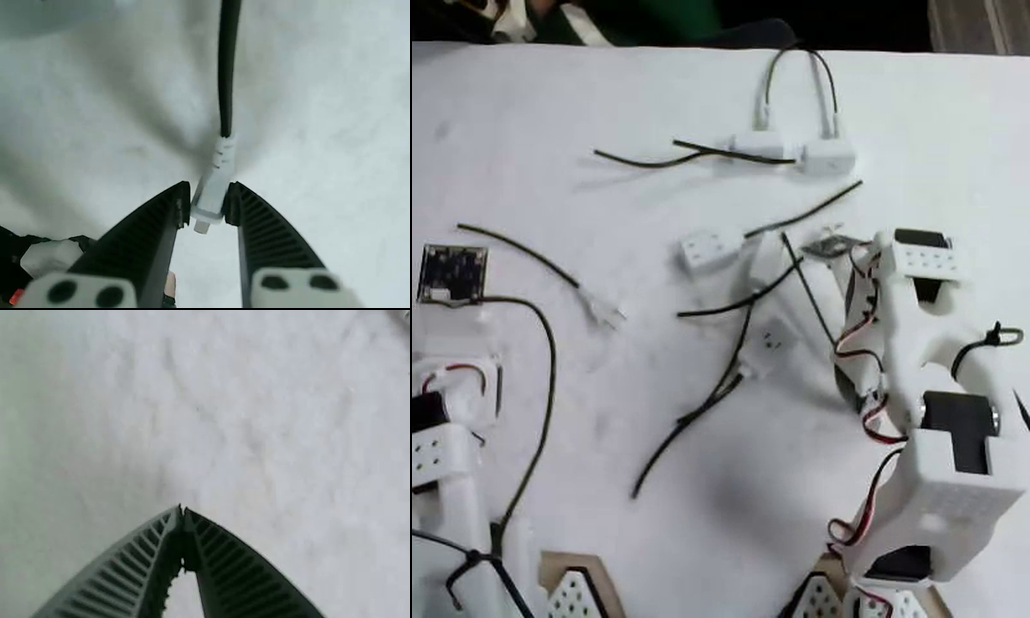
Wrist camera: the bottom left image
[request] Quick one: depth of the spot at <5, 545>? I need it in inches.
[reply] Roughly 7.1 inches.
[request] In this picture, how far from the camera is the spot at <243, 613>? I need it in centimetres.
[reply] Roughly 8.9 centimetres.
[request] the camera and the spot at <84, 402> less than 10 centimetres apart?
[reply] No.
